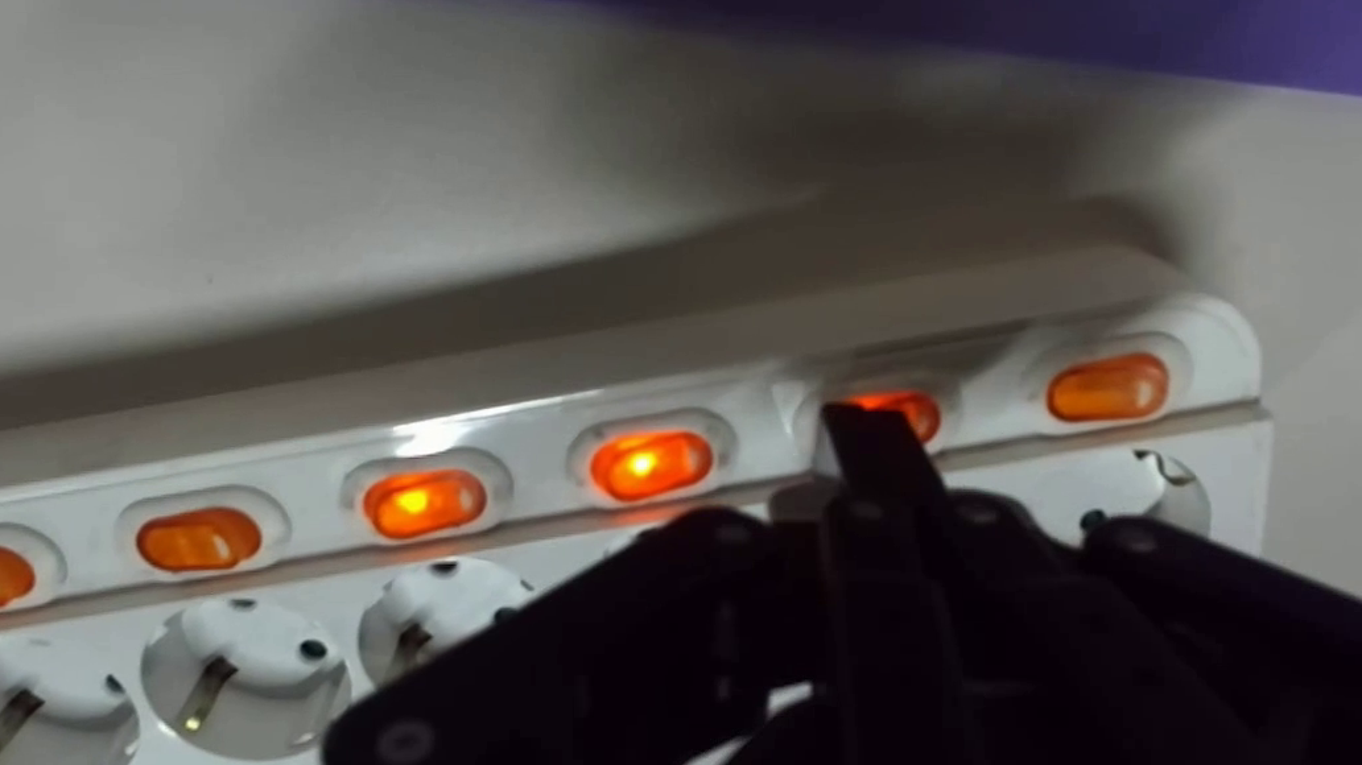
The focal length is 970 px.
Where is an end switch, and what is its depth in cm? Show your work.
Location: (1109, 385)
Opposite edges: (1045, 394), (1170, 383)
Size in the image = sqrt((1170 - 1045)**2 + (394 - 383)**2) = 125 px
Actual size ~ 2.3 cm
Depth = focal length * actual size / size in the image = 970 * 2.3 / 125 = 17.8 cm
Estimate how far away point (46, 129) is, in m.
0.180
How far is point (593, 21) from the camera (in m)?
0.181
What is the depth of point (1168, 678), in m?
0.089
